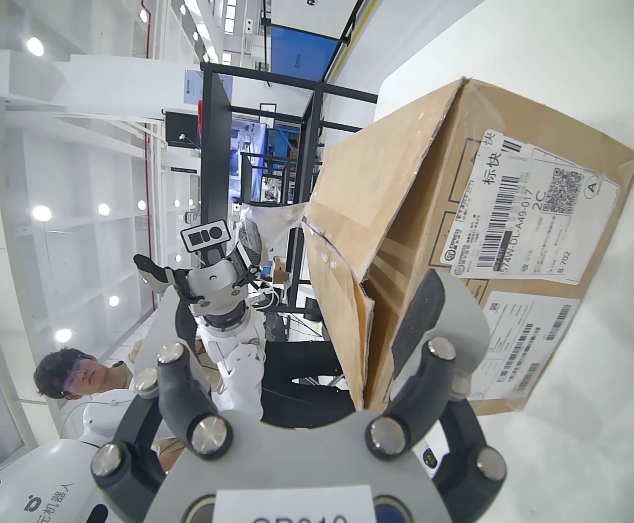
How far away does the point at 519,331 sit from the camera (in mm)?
173

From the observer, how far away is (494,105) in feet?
0.367

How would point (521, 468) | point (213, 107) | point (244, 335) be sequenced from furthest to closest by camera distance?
point (213, 107), point (244, 335), point (521, 468)

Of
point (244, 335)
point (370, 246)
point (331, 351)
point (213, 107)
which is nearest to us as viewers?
point (370, 246)

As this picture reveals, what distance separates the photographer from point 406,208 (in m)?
0.147

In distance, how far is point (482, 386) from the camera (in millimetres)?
189

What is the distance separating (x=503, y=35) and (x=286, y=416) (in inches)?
39.46

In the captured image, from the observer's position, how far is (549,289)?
0.162 m

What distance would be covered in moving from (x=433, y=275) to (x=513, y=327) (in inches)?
5.34

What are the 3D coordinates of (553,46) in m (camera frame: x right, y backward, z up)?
(0.226, -0.191, 0.202)

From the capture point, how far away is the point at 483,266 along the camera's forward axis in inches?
5.81

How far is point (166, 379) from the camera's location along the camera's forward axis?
69mm

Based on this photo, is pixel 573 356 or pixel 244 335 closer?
pixel 573 356

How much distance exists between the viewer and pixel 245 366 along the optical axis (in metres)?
0.422

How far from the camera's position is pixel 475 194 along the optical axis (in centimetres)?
12.8

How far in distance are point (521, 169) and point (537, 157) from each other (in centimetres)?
1.2

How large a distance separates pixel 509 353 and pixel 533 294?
0.051 m

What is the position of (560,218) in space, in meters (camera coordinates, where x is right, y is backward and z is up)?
(0.157, -0.142, 0.028)

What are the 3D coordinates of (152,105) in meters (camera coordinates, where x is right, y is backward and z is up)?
(-2.039, -2.920, 1.986)

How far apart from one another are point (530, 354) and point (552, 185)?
13.4 centimetres

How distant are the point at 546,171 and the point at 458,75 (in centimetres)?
28.9

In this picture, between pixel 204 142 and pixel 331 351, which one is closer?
pixel 204 142

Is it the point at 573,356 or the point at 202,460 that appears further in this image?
the point at 573,356
